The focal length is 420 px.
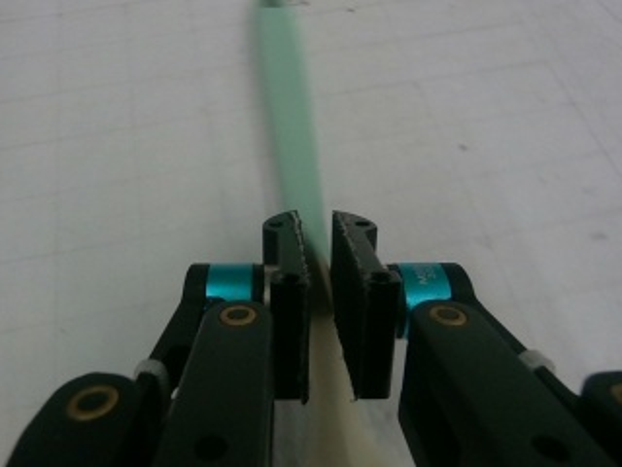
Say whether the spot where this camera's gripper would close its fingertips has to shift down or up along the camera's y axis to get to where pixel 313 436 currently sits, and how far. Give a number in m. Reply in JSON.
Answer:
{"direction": "down", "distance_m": 0.034}

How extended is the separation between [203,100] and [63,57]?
0.054m

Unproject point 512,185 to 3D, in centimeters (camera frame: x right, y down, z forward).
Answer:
(5.8, -1.4, 12.9)

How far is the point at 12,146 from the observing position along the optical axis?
0.122 metres

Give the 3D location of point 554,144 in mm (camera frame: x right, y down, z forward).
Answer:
(75, -27, 137)

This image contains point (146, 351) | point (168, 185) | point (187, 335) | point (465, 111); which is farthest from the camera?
point (465, 111)

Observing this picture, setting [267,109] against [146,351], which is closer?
[146,351]

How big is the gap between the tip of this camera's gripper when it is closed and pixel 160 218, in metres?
0.042

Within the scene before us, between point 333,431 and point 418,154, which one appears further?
point 418,154

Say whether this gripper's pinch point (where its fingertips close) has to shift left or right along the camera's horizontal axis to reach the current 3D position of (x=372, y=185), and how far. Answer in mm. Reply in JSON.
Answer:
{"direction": "right", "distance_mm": 19}

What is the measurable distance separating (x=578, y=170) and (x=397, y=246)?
62mm

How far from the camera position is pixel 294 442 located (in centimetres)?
8.3

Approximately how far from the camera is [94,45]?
142mm

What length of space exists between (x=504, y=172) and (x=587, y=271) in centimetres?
3.5

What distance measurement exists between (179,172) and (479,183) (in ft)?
0.289

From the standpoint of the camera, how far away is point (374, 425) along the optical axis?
3.35 inches

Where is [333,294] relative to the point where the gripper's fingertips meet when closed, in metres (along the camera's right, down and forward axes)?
(0.007, 0.007, -0.018)

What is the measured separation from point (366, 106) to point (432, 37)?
0.135 feet

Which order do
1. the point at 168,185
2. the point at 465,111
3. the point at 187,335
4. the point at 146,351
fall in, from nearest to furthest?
1. the point at 187,335
2. the point at 146,351
3. the point at 168,185
4. the point at 465,111

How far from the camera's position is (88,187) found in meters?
0.118

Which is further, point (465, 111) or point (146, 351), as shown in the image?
point (465, 111)

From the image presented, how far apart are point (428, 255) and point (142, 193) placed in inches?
3.22

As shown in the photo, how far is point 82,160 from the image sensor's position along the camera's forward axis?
122 millimetres

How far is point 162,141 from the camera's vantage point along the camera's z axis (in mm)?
127

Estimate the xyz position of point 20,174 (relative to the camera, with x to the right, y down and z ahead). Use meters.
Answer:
(-0.086, -0.018, 0.118)

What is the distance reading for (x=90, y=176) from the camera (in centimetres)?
11.9

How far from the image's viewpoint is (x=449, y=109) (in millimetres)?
140
